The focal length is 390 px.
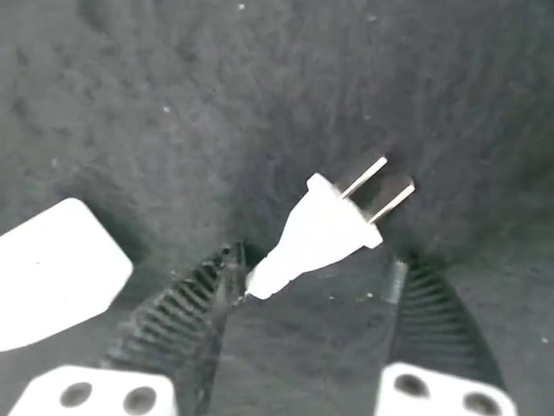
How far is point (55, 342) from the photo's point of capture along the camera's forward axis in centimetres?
14.2

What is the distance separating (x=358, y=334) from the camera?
0.129 metres

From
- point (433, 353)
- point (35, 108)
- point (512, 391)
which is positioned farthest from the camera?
point (512, 391)

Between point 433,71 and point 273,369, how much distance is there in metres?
0.108

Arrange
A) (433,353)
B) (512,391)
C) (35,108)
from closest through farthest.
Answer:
(433,353), (35,108), (512,391)

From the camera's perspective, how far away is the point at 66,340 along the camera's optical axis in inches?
5.56

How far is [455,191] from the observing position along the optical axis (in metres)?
0.104

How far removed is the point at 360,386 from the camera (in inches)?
5.47

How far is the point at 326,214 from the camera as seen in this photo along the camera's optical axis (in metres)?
0.105

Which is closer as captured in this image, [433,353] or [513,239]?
[433,353]

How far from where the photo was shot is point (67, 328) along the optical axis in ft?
0.455

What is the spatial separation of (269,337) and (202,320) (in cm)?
4.7

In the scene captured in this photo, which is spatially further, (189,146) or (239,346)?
(239,346)

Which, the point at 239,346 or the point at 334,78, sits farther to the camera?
the point at 239,346

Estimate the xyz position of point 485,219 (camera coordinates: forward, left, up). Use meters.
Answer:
(0.106, -0.057, -0.005)

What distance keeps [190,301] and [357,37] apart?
7.4cm

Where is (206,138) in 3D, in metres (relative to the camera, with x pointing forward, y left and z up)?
(0.103, 0.017, 0.017)

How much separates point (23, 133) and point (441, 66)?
108 millimetres

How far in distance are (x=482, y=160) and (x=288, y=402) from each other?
0.352ft

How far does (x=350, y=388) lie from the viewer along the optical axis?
140 millimetres

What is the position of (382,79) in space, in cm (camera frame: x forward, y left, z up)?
(9.3, -2.6, 2.9)

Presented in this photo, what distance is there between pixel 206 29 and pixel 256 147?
0.100 feet

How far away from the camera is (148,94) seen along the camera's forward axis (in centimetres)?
10.0
